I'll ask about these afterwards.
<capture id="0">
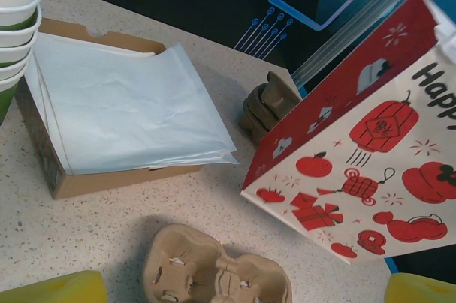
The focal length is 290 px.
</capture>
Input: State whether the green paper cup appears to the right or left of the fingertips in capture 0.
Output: left
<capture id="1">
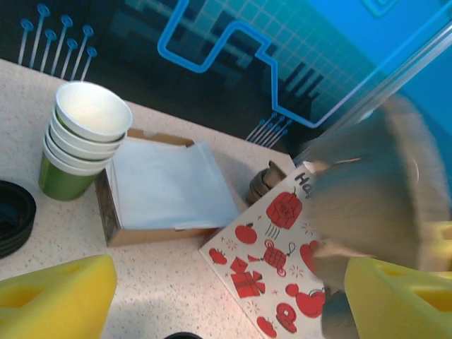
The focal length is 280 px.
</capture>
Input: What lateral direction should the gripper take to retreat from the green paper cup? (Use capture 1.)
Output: right
